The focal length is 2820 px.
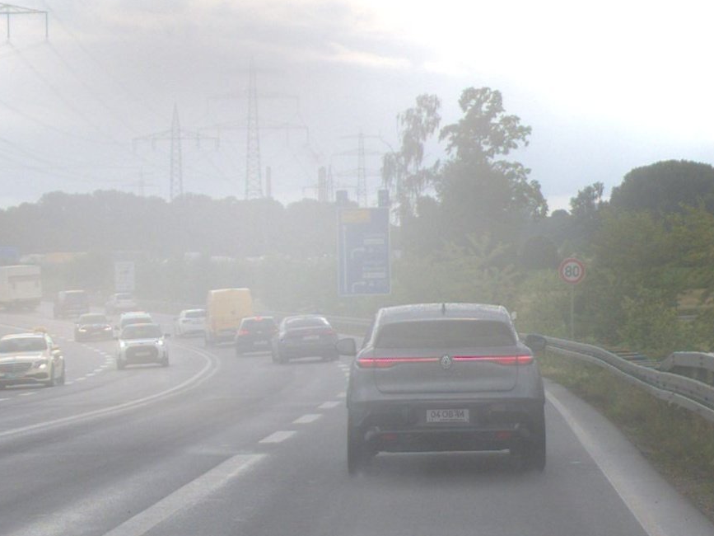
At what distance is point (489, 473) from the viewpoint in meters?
24.3

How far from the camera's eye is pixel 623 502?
67.1 ft

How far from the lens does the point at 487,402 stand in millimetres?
23580

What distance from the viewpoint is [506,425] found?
77.5ft

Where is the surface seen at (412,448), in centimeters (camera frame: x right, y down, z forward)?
(46, 149, 2360)

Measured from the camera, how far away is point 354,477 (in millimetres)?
24085

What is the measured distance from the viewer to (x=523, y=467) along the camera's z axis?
23.5 meters

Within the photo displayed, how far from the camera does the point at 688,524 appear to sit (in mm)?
18656

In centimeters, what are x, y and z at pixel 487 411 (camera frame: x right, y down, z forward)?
(109, 120, 2366)

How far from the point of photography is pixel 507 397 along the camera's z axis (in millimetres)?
23643

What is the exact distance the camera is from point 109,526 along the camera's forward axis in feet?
62.9
